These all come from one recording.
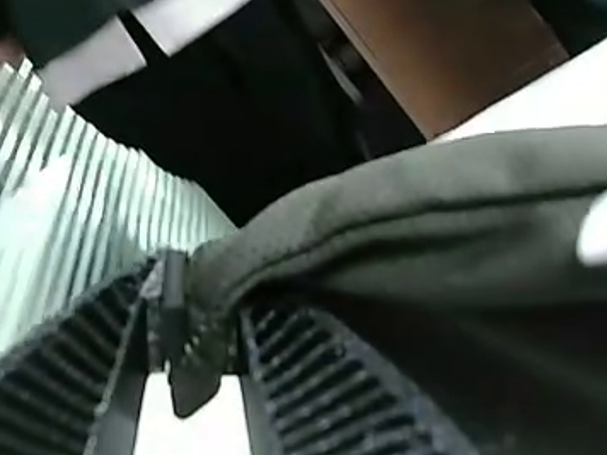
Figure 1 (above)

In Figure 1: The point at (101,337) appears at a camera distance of 11 cm.
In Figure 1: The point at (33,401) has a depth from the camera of 9 cm.
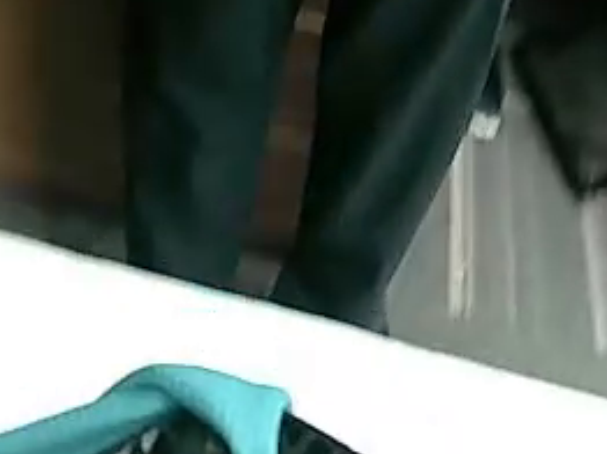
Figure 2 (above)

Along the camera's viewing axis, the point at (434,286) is 150 cm out.
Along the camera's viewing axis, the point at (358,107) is 102 cm out.
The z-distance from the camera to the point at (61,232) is 143 cm.
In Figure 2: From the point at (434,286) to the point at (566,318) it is 20 cm.
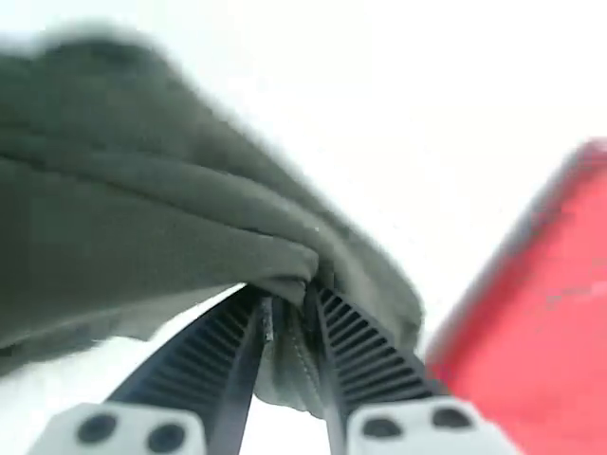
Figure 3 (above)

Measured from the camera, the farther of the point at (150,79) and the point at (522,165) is the point at (522,165).
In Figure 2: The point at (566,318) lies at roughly 152 cm from the camera.
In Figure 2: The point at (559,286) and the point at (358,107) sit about 67 cm from each other.
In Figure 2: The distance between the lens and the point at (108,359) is 47 cm.
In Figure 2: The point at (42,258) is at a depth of 50 cm.
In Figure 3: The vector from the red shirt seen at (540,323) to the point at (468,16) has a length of 11 cm.
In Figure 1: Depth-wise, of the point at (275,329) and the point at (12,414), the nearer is the point at (12,414).
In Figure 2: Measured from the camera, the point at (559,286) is 157 cm away.
